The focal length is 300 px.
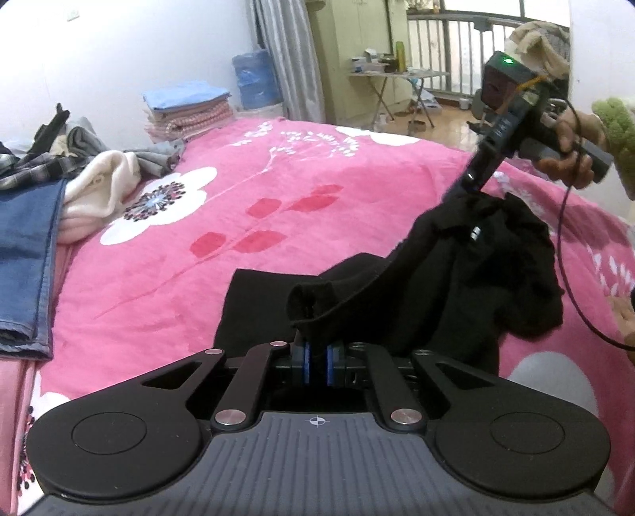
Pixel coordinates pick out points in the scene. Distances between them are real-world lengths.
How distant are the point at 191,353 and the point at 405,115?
8.429ft

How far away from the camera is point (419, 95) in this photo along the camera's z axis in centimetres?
209.3

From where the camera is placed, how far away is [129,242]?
0.373 m

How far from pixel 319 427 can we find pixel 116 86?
1858 millimetres

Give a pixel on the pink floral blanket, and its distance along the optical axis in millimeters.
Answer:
(278, 191), 415 millimeters

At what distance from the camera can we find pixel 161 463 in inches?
1.58

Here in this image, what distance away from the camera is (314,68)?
5.094ft

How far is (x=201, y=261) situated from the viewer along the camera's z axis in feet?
1.038

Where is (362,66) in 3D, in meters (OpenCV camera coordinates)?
(0.313, -1.364, 1.743)

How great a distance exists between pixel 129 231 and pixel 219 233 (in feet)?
0.580

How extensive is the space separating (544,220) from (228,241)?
0.385 m

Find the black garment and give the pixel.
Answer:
[457,286]

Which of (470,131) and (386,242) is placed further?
(470,131)

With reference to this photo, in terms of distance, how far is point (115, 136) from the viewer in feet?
4.210

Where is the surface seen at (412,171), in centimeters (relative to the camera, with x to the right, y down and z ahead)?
(13.5, -12.9, 40.1)

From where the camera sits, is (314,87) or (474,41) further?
(474,41)

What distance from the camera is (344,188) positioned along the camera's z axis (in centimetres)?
38.8

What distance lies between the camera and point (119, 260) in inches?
13.40

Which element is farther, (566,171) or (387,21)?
(387,21)
